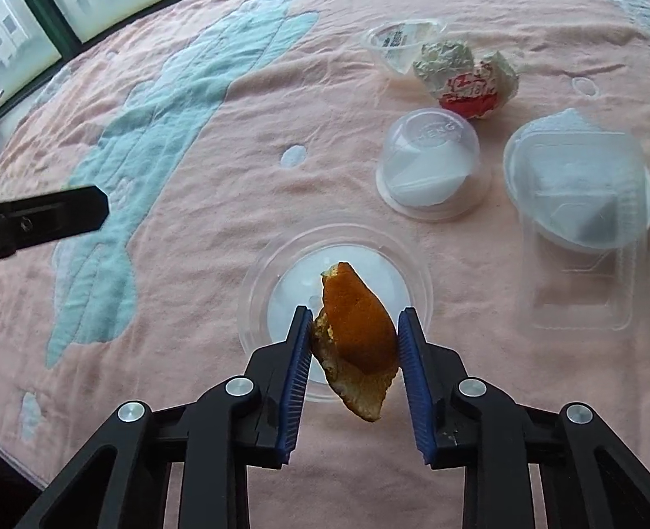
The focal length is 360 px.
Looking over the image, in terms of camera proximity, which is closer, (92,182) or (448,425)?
(448,425)

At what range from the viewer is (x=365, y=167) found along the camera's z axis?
0.22 meters

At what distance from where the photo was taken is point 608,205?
13.0 centimetres

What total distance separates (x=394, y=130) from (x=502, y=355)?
13.2 cm

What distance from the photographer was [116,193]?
0.29 m

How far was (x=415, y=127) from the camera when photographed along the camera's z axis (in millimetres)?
184

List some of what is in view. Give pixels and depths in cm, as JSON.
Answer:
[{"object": "peel", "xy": [355, 335], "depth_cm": 11.6}, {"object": "lid", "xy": [258, 288], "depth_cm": 20.2}]

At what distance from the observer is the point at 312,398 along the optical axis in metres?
0.17

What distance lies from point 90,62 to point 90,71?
0.08 metres

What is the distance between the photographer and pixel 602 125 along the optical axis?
182mm

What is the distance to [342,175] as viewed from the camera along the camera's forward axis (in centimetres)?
22.1

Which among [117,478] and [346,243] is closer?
[117,478]

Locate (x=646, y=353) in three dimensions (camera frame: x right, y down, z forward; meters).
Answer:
(0.155, 0.050, 0.122)

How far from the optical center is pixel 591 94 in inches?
7.72

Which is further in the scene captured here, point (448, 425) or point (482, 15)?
point (482, 15)

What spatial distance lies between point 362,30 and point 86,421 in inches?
15.93

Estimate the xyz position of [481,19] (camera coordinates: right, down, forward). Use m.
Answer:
(0.148, -0.233, 0.265)

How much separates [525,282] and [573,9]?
333 millimetres
